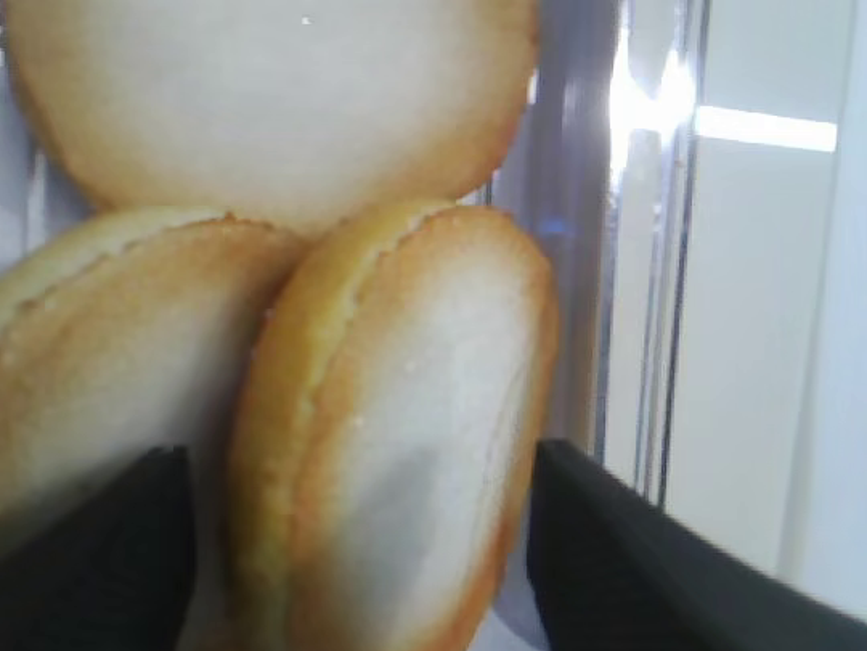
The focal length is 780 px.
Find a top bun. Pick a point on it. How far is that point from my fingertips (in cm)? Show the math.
Where the fingertips would meet: pixel (361, 530), depth ≈ 12.1 cm
Top bun: pixel (294, 113), depth ≈ 14.2 cm
Ahead = object depth − fingertip depth = 14.2 − 12.1 = 2.1 cm
Right of the fingertips ≈ -1.2 cm
Down from the fingertips ≈ -7.1 cm
Straight-line distance = √(ahead² + right² + down²) = √(2.1² + (-1.2)² + (-7.1)²) = 7.5 cm
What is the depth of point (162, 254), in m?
0.117
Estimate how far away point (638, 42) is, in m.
0.190
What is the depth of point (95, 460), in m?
0.116
